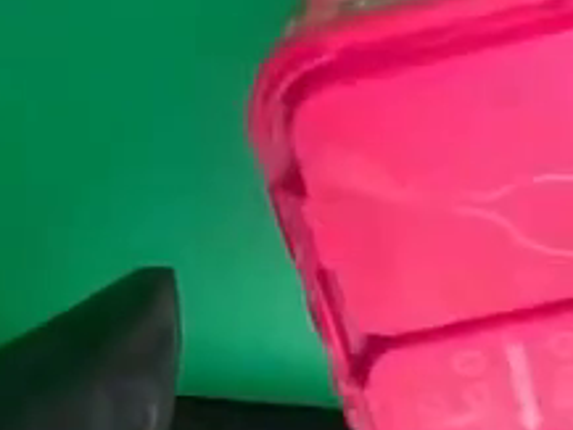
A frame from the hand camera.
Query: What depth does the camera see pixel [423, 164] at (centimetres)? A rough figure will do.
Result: Around 9 cm
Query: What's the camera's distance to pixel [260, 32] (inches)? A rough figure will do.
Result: Around 7 in
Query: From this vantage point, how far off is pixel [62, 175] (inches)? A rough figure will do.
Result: Around 8 in
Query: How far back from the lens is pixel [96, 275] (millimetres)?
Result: Around 206 mm
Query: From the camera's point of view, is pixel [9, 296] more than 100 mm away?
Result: Yes
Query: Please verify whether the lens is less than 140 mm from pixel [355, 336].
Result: Yes
